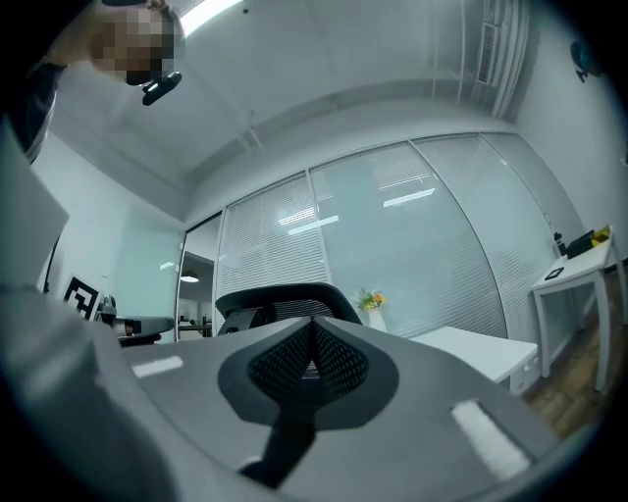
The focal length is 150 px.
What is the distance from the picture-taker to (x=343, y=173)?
1.223 metres

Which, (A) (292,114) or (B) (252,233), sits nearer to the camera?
(B) (252,233)

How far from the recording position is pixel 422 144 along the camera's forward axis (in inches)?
41.69

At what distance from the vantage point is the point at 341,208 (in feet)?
3.615

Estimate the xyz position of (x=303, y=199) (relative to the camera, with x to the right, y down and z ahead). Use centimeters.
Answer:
(-9.7, -42.6, 126.5)

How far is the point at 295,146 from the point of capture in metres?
1.601

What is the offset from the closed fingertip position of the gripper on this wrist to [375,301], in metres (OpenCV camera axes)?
(0.330, 0.233, 0.625)

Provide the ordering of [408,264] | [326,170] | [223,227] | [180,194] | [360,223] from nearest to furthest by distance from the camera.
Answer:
[408,264]
[360,223]
[326,170]
[223,227]
[180,194]

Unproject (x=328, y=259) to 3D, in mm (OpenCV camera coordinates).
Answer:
(92, 78, 996)

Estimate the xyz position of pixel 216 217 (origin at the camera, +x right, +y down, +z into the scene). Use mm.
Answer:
(-1277, -399, 1701)

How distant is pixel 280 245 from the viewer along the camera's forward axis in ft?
3.864

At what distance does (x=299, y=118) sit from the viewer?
69.33 inches

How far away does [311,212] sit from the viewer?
1.187 m

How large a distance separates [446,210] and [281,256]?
1.276m

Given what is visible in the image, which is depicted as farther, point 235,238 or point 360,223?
point 235,238

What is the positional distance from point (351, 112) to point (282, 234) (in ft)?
6.333

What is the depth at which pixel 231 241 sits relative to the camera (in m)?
1.406

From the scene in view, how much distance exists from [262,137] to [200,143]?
3.133 feet

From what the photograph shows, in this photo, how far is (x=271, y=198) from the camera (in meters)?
1.422

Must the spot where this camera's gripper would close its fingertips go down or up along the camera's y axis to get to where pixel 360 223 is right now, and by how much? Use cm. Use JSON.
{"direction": "up", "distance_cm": 22.8}

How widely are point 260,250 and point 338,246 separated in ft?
2.187

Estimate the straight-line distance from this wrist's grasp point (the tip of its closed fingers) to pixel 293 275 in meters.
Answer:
0.961

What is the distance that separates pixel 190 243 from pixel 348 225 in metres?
2.198

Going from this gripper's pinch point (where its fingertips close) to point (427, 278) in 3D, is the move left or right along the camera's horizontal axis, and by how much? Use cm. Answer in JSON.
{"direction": "right", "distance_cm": 67.1}

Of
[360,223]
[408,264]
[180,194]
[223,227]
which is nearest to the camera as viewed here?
[408,264]

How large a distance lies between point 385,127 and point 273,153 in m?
1.382
